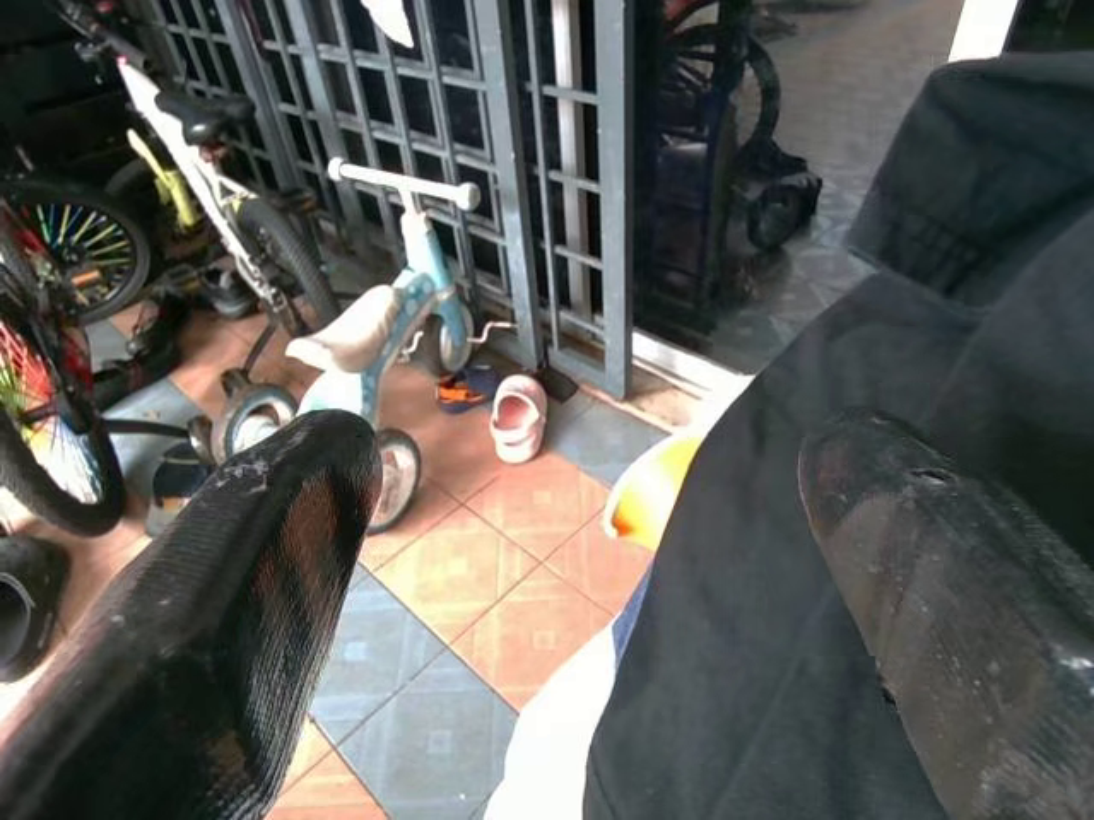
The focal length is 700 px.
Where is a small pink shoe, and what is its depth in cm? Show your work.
Position in the image: (518, 419)
Endpoints: (511, 461), (525, 377)
Apparent size = √((525 − 511)² + (461 − 377)²) = 85 px
Physical size ≈ 14.7 cm
Depth = focal length × physical size ÷ apparent size = 700 × 14.7 ÷ 85 = 121.1 cm
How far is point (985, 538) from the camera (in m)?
0.067
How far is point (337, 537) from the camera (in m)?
0.084
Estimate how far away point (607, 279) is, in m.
1.095
